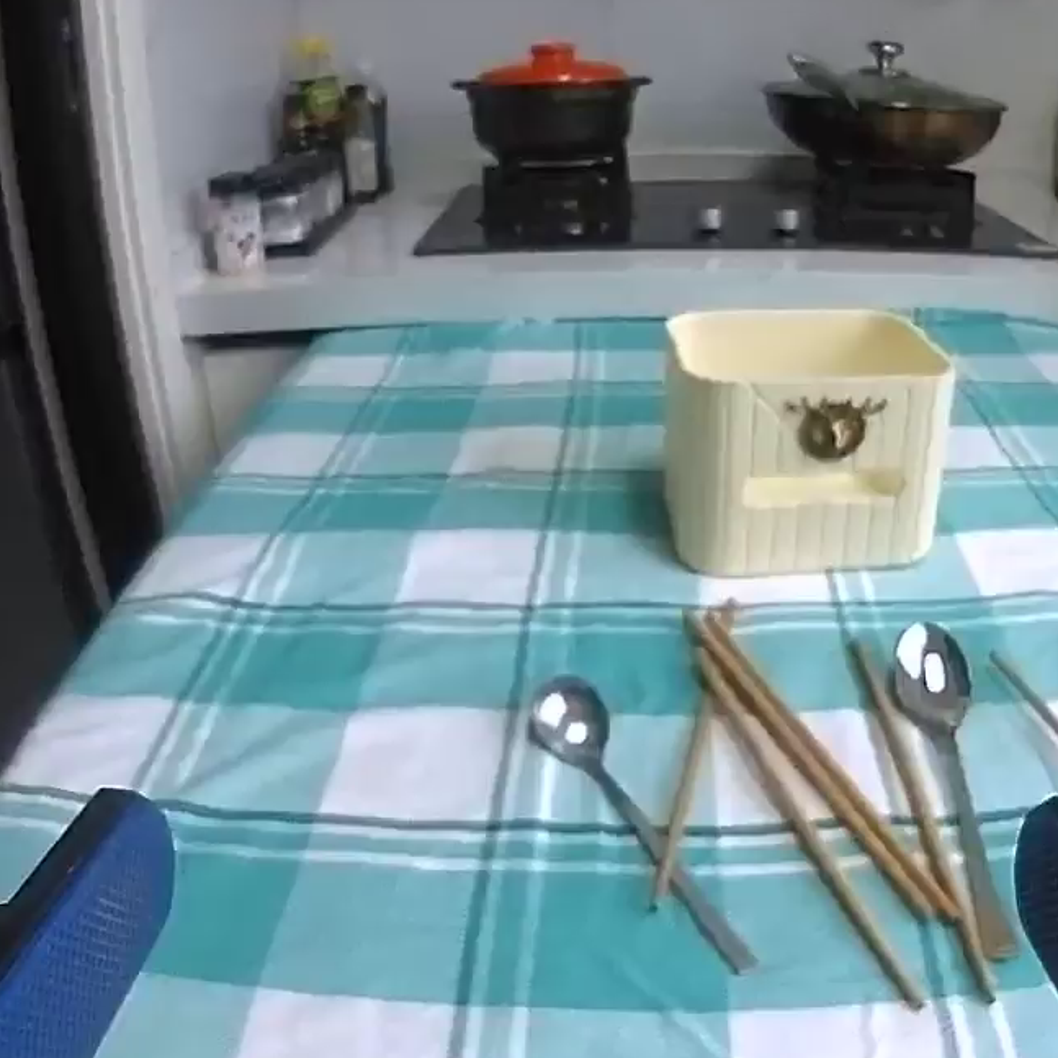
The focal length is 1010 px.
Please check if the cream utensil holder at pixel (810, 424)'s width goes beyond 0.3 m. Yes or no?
No.
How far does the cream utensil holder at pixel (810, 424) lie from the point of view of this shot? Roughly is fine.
0.56 m.
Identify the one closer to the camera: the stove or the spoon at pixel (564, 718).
The spoon.
